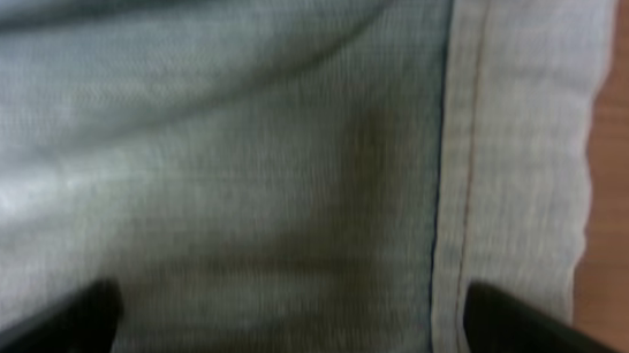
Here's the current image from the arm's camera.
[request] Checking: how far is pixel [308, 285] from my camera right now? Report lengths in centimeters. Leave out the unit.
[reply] 10.2
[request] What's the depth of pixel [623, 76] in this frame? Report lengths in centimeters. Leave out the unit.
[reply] 9.6
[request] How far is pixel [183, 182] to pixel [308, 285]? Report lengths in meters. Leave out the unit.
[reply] 0.044
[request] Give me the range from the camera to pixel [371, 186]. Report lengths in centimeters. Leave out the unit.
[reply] 10.1
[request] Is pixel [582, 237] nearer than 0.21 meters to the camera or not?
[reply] Yes
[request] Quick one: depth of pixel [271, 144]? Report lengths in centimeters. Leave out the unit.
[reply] 9.9
